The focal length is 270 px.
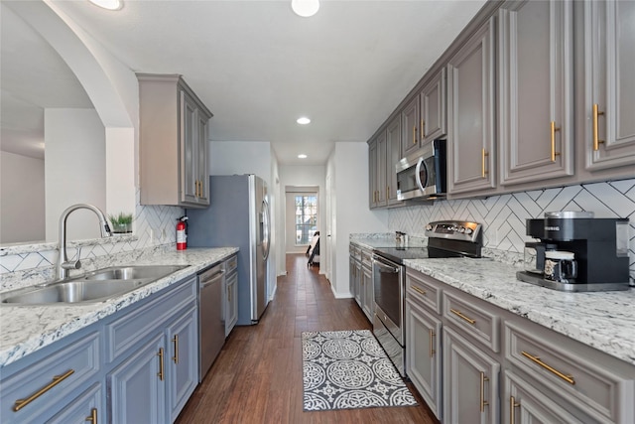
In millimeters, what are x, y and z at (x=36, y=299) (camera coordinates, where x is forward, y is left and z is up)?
(1292, 1336, -415)

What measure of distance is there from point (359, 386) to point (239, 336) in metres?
1.48

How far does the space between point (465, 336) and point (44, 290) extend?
2.05 meters

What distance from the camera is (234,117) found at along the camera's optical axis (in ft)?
10.7

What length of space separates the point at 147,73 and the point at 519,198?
296 centimetres

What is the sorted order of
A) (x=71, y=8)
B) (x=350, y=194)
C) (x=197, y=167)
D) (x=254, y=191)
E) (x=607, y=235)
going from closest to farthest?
(x=607, y=235), (x=71, y=8), (x=197, y=167), (x=254, y=191), (x=350, y=194)

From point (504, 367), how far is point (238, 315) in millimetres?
2798

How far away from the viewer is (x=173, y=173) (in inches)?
91.3

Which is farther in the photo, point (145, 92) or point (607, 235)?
point (145, 92)

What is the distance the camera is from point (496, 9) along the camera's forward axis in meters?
1.46

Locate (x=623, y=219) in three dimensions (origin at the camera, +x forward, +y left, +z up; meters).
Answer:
(1.08, -1.21, -0.03)

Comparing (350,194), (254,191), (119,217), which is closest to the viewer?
(119,217)

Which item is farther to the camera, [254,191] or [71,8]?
[254,191]

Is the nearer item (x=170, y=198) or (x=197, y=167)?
(x=170, y=198)

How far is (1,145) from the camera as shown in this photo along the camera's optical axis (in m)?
4.32

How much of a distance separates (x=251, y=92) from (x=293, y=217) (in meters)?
7.28

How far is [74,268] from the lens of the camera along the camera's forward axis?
4.73ft

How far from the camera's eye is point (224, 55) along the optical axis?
2014 millimetres

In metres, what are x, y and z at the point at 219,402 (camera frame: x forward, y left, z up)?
(1.87, 0.67, -1.31)

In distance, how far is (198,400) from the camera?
74.5 inches

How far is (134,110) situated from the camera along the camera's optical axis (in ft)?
7.41

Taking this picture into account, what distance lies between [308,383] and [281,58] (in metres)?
2.47

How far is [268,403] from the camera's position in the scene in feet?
6.11
